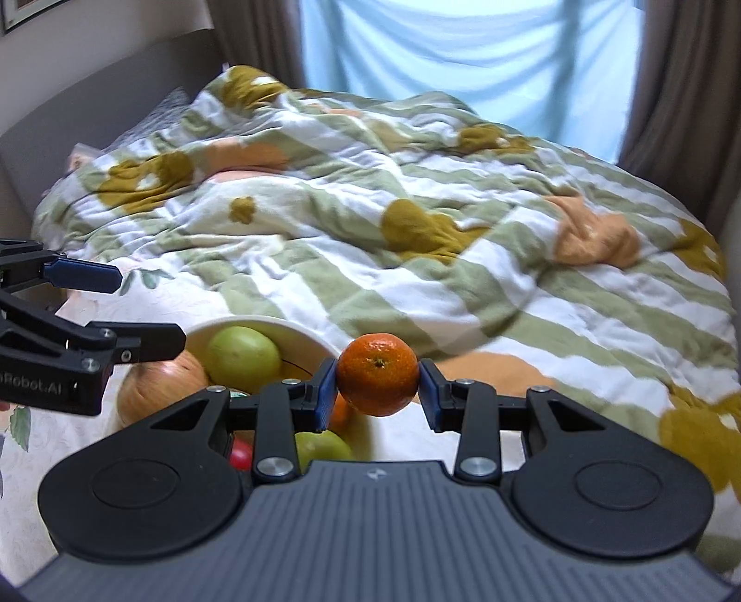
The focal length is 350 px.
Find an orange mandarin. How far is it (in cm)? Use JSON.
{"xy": [377, 373], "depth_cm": 12.0}
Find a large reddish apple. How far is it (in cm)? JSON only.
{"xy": [158, 387], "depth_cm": 16.0}
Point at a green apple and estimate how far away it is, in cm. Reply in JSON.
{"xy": [242, 353], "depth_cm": 20.0}
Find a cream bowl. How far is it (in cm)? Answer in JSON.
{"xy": [295, 329], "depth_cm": 22.5}
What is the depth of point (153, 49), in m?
0.91
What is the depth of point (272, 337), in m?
0.23
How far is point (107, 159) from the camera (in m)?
0.74
